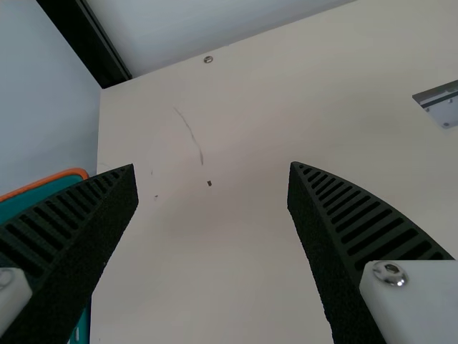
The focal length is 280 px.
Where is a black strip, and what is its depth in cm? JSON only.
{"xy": [74, 18], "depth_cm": 34.5}
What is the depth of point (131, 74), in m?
0.46
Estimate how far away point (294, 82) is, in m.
0.34
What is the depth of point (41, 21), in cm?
38.1
